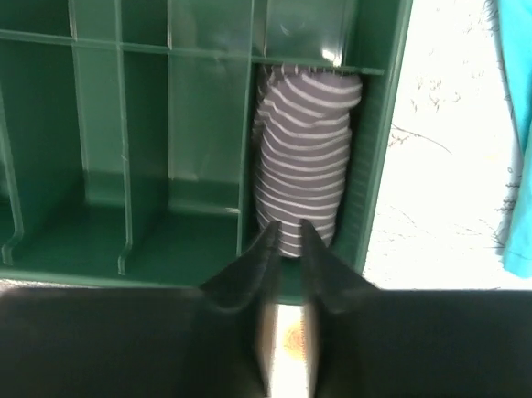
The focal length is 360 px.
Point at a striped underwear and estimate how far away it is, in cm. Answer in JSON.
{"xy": [302, 134], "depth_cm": 17.8}
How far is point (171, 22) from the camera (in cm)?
22.0
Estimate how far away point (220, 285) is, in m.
0.081
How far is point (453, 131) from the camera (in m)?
0.241
